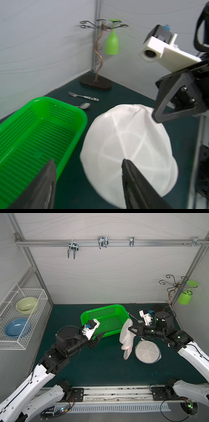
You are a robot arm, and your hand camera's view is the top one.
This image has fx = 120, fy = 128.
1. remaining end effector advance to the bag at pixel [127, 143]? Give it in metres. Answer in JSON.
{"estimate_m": 0.062}
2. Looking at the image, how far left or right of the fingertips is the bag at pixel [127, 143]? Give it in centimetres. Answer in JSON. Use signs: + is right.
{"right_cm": 5.4}
